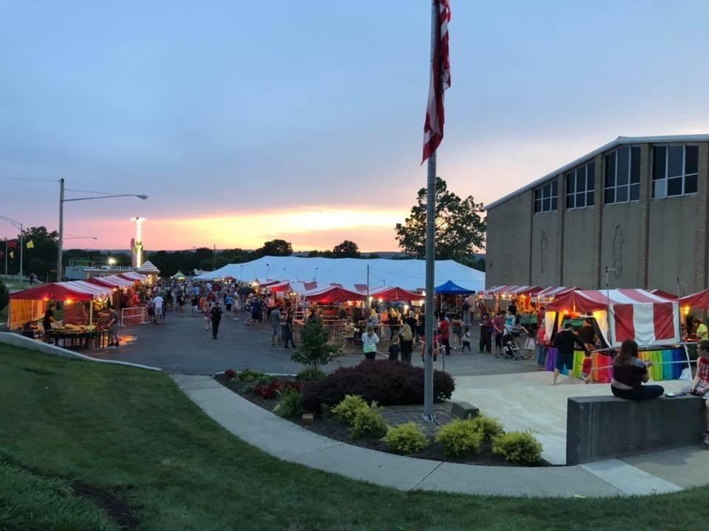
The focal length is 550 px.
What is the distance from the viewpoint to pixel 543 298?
102 feet

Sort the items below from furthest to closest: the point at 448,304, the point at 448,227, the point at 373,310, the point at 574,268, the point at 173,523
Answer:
the point at 448,227 > the point at 448,304 > the point at 574,268 > the point at 373,310 > the point at 173,523

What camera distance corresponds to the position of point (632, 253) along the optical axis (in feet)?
87.4

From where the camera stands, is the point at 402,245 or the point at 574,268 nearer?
the point at 574,268

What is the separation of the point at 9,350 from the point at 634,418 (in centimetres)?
1655

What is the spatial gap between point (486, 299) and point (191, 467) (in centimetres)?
3450

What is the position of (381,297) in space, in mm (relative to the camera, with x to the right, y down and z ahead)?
(1189, 1439, 24528)

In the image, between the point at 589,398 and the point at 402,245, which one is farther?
the point at 402,245

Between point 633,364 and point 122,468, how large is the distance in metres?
6.46

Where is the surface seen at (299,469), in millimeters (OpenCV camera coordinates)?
(-669, 2484, 6720)

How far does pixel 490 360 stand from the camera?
62.2 ft

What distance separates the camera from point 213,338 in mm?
22984

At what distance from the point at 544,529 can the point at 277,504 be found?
2455 mm

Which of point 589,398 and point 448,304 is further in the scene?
point 448,304

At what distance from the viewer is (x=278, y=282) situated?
122 feet

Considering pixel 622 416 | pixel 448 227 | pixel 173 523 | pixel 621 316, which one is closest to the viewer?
pixel 173 523

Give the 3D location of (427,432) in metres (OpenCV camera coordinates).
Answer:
(1.10, 2.52, 8.32)

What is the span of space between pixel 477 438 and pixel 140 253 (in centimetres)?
6038

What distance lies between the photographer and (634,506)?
5.14m

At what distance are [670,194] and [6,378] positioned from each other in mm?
25731

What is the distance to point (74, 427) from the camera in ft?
27.2

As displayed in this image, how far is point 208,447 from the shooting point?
25.0ft

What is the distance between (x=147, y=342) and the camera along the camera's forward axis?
69.9 feet
